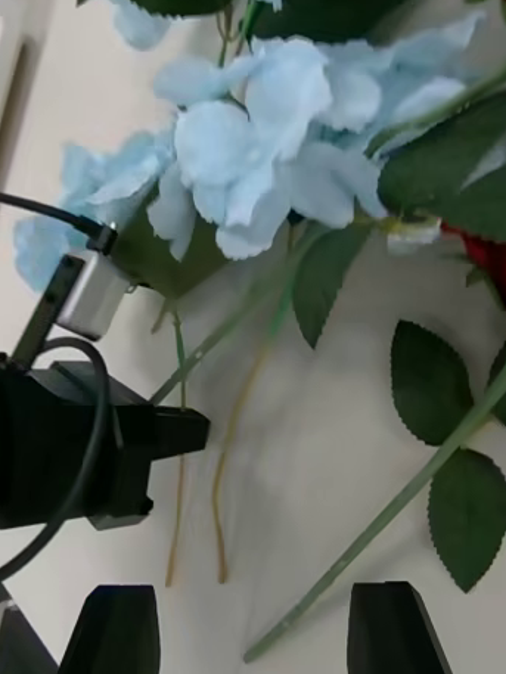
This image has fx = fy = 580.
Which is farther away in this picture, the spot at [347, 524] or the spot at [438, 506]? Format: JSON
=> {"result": "spot at [347, 524]"}
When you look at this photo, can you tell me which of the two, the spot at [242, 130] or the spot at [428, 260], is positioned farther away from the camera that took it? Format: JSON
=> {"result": "spot at [428, 260]"}
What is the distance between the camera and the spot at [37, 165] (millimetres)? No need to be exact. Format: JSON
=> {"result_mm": 570}
